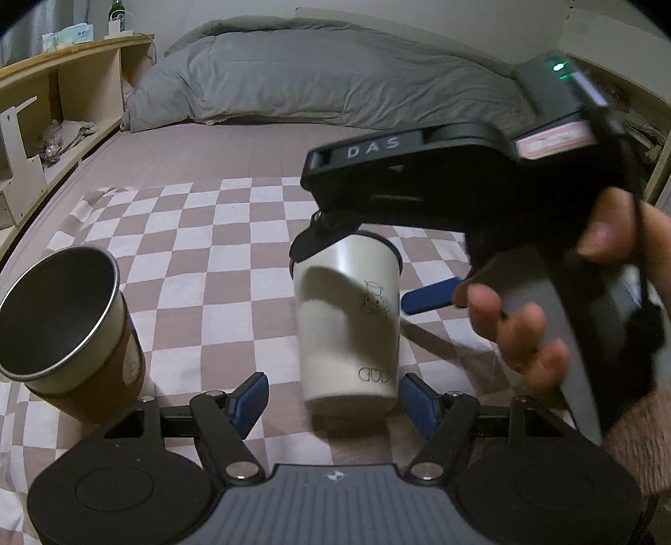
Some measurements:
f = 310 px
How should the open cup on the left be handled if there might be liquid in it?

Keep it upright and lift it slowly with a steady grip on its sides so nothing spills.

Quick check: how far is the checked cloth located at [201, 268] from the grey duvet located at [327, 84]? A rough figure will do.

Approx. 32 inches.

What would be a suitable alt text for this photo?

A hand-held black device and a gripper are at work around cups on a checked cloth in a bedroom.

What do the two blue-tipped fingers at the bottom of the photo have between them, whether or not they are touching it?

The lower part of a cup appears between them, though it isn't clear whether they are touching it.

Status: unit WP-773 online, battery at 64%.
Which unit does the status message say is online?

The unit that is online is WP-773.

